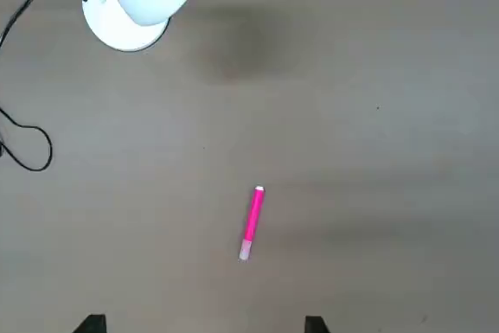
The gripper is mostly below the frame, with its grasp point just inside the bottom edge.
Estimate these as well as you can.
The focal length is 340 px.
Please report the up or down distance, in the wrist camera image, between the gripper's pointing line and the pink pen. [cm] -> 1.9 up
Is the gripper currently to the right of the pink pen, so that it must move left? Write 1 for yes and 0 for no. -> 0
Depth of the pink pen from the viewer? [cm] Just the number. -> 57.4
